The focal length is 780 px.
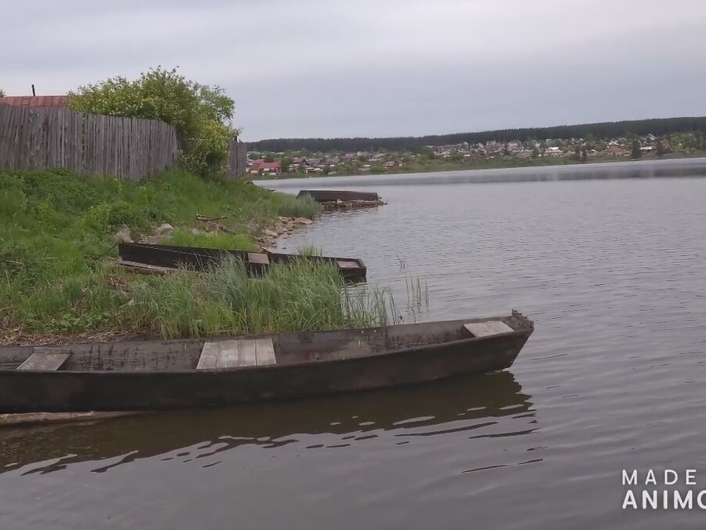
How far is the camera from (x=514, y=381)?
9691mm

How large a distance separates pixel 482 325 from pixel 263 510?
458 centimetres

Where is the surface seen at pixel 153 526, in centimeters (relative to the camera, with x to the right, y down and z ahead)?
(-163, 213, 632)

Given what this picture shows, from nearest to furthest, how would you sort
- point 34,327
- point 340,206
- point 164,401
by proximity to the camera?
1. point 164,401
2. point 34,327
3. point 340,206

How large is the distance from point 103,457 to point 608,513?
475 centimetres

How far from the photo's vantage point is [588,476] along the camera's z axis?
700cm

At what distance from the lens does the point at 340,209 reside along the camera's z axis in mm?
45715

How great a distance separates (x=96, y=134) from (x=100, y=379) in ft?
43.1

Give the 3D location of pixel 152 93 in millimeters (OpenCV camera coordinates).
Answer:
(-6735, -5771, 26045)

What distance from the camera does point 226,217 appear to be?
24.8m

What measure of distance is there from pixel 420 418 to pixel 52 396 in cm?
409

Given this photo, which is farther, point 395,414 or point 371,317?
point 371,317

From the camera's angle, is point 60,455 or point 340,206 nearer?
point 60,455

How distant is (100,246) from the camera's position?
15.2 meters

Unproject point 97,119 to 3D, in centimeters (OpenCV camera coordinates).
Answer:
(-669, -380, 2026)

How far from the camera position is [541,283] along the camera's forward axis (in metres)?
16.4

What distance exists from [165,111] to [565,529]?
2269 centimetres

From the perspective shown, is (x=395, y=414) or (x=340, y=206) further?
(x=340, y=206)

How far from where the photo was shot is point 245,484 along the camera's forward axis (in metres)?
7.05

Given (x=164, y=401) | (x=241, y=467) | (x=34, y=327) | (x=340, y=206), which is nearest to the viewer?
(x=241, y=467)

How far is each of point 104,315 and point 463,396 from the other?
559cm

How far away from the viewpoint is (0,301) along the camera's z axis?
11370 mm

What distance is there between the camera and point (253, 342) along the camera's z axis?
33.2 ft
